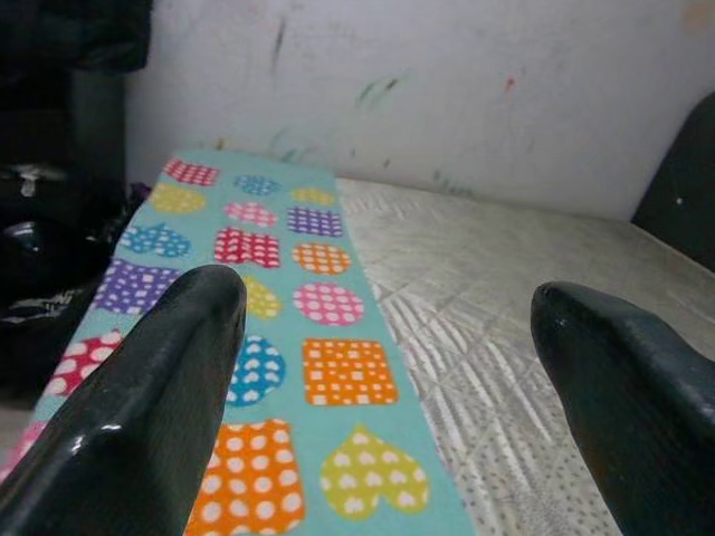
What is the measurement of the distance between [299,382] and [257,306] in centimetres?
18.1

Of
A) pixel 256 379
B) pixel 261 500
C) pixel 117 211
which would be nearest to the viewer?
pixel 261 500

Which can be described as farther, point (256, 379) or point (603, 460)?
point (256, 379)

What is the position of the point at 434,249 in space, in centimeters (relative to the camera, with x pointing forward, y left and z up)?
(112.9, -17.8, 4.6)

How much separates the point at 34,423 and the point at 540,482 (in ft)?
1.927

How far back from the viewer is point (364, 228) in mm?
1138

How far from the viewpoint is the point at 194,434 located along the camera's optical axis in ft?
0.243

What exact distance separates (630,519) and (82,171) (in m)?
1.183

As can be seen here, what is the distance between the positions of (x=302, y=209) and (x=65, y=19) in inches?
23.21

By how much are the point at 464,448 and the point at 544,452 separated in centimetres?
11.9

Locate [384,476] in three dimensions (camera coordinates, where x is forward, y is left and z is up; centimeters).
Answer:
(52.8, -2.6, -24.4)

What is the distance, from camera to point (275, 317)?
0.744 meters

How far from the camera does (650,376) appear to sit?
0.064m

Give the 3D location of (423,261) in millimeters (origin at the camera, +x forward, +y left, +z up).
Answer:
(1052, -142, 14)

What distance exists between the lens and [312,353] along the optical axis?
2.263 ft

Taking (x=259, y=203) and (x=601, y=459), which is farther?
(x=259, y=203)

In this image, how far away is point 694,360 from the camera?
0.065 meters

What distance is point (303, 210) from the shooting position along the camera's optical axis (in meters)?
1.127

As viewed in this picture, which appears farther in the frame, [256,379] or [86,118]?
[86,118]

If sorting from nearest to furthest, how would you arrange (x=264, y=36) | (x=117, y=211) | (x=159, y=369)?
(x=159, y=369) < (x=117, y=211) < (x=264, y=36)

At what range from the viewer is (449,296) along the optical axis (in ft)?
3.075

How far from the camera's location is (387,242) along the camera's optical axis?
109.6 centimetres

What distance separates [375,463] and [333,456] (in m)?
0.052
